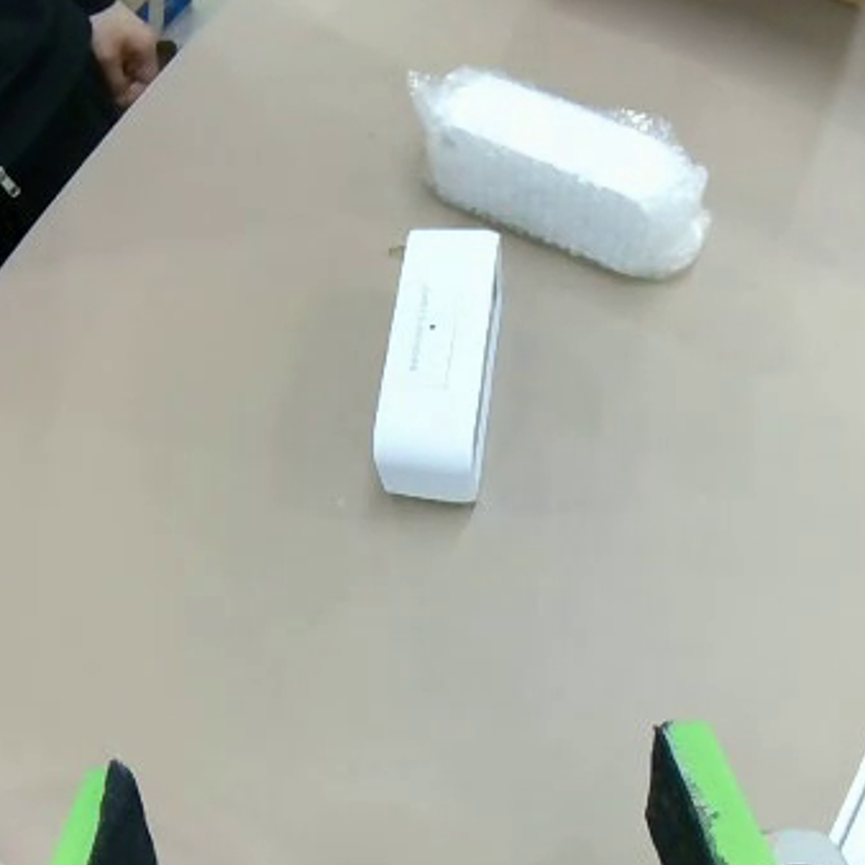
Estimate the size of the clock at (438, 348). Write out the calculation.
Real size ~ 14.0 cm
Opposite edges: (423, 499), (450, 229)
Size in the image = sqrt((450 - 423)**2 + (499 - 229)**2) = 271 px
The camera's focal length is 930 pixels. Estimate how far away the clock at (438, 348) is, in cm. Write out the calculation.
Distance from the camera = focal length * real size / size in the image = 930 * 14.0 / 271 = 48.0 cm
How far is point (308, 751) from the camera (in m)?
0.454
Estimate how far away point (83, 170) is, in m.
0.602
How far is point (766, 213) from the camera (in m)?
0.523
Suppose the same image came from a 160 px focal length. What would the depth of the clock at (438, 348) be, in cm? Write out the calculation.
Distance from the camera = focal length * real size / size in the image = 160 * 14.0 / 271 = 8.3 cm
